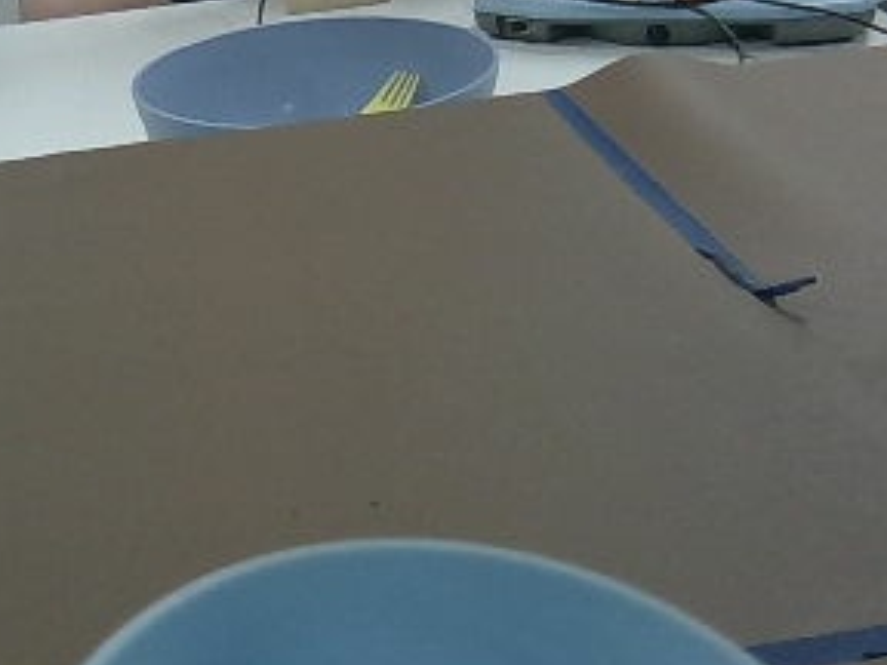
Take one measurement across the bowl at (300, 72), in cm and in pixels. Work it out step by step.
Physical size ≈ 19.6 cm
Edge pixels: (133, 92), (490, 46)
Apparent size = √((490 - 133)² + (92 - 46)²) = 360 px
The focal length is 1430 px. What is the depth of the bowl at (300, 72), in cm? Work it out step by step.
Depth = focal length × physical size / apparent size = 1430 × 19.6 / 360 = 77.9 cm
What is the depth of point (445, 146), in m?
0.623
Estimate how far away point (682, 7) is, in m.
1.037
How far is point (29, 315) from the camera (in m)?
0.508
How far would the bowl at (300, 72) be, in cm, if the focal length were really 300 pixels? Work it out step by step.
Depth = focal length × physical size / apparent size = 300 × 19.6 / 360 = 16.3 cm
